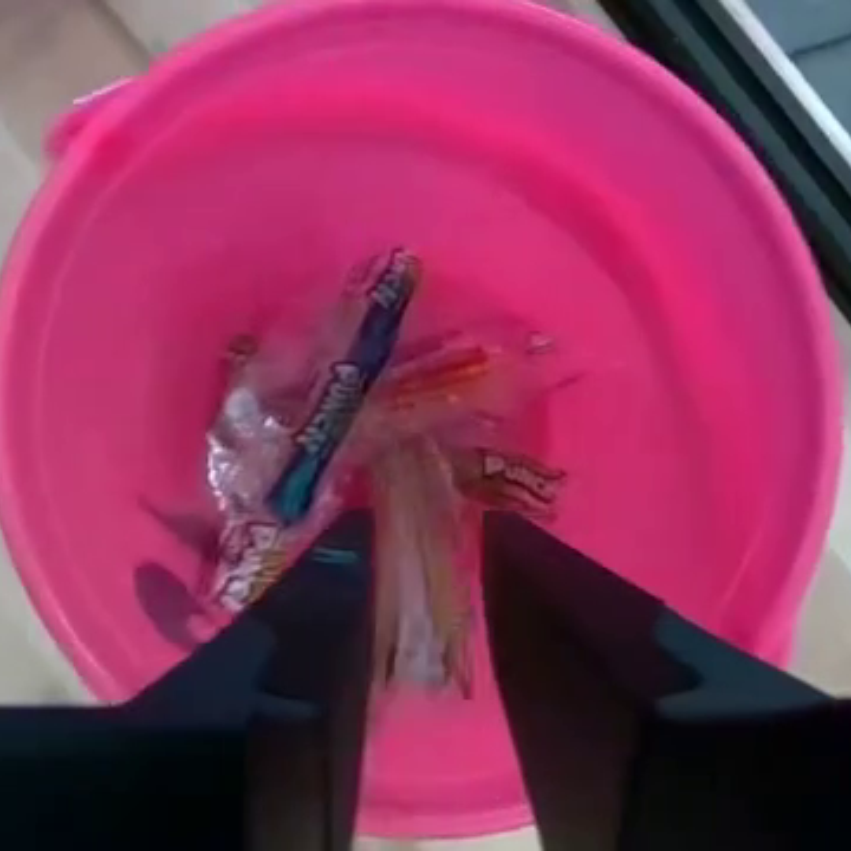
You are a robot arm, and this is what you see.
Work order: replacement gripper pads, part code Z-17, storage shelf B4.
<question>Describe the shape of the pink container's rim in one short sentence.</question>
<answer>The rim is round.</answer>
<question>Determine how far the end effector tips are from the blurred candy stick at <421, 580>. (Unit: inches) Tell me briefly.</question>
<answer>approx 4.1 inches</answer>
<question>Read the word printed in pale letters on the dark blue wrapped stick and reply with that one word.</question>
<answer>Punch</answer>
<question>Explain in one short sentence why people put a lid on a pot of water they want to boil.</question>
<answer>A lid traps heat, so the water boils sooner.</answer>
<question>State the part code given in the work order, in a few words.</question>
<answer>Part code Z-17</answer>
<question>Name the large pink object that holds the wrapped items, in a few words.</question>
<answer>A plastic bucket</answer>
